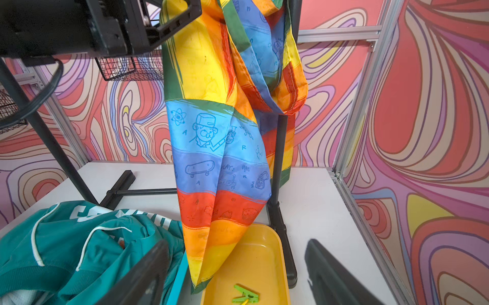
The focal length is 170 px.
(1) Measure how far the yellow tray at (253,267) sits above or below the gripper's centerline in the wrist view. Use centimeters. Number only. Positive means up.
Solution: -33.8
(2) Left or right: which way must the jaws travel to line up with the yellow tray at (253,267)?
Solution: right
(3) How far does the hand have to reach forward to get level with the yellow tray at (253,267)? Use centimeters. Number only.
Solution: 19.7
